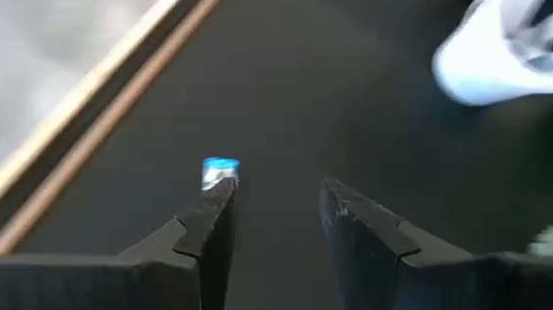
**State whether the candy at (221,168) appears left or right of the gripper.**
left

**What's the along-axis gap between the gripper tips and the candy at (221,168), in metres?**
0.23

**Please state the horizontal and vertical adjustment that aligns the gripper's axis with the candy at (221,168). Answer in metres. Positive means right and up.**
-0.05, -0.10

